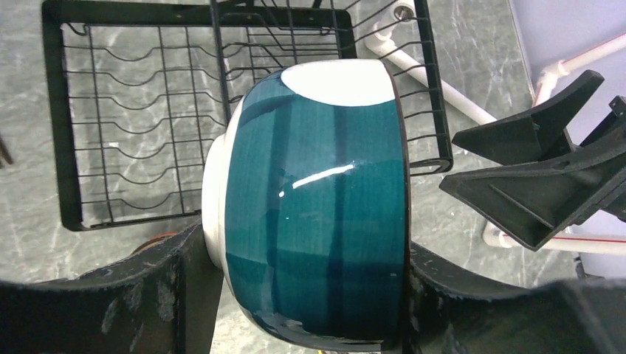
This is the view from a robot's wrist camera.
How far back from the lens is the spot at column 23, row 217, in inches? 16.3 inches
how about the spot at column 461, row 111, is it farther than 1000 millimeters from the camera No
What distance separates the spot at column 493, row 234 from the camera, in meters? 0.566 meters
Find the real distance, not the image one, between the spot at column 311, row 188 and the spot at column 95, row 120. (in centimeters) 48.2 centimeters
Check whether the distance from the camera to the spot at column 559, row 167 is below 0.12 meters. No
